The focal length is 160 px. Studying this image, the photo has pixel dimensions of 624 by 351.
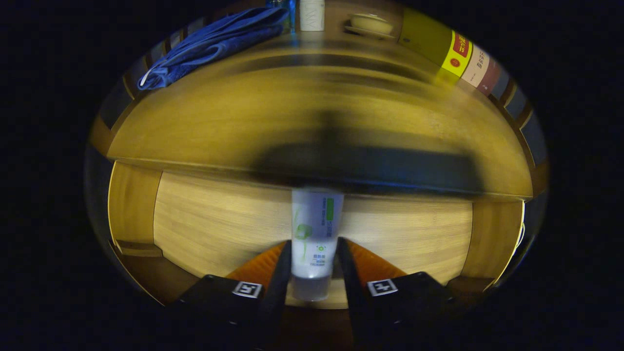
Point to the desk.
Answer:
(219, 122)

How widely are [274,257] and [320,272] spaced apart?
0.127ft

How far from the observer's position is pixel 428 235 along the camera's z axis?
0.126 m

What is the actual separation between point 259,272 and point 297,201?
63 mm

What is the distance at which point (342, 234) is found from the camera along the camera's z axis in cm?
13.2

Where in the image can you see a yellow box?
(438, 46)

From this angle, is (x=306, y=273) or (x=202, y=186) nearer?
(x=306, y=273)

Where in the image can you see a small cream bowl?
[371, 23]

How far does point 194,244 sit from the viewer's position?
13.5 centimetres

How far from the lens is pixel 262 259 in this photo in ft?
0.299

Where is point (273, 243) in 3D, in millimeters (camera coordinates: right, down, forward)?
(-41, 71, 134)

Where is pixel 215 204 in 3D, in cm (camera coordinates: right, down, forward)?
(-10.6, 3.3, 13.7)

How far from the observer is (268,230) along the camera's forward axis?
0.135 metres

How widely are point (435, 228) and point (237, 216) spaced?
209 millimetres

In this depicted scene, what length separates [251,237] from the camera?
0.442 feet

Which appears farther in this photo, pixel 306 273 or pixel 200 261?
pixel 200 261

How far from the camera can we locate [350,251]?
10.4 centimetres

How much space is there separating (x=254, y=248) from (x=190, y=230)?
96 mm

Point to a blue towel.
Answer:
[214, 41]

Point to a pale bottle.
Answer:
(312, 14)

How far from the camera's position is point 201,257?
13.3cm

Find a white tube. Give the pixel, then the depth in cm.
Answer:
[314, 234], 10.2 cm
